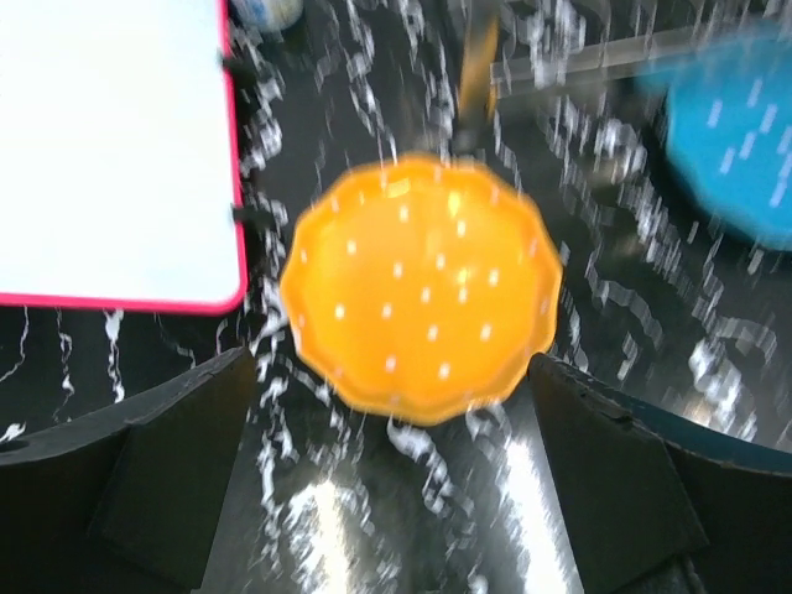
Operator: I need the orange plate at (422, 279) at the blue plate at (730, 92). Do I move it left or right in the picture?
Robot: right
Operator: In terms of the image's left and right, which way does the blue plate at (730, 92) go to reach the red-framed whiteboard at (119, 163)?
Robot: left
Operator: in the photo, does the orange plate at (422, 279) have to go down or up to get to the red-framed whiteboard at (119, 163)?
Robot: up
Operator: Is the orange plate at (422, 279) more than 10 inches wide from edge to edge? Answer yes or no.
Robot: no
